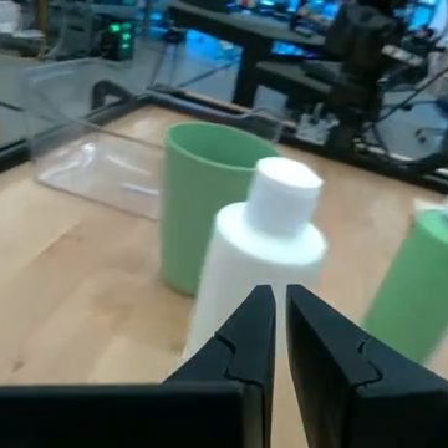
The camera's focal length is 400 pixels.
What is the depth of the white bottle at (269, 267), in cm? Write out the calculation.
Real size ≈ 4.9 cm
Endpoints: (208, 251), (316, 279)
Size in the image = √((316 − 208)² + (279 − 251)²) = 112 px
Distance from the camera = focal length × real size / size in the image = 400 × 4.9 / 112 = 17.5 cm
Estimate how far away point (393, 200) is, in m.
0.620
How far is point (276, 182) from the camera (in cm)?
15.7
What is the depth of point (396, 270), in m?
0.243
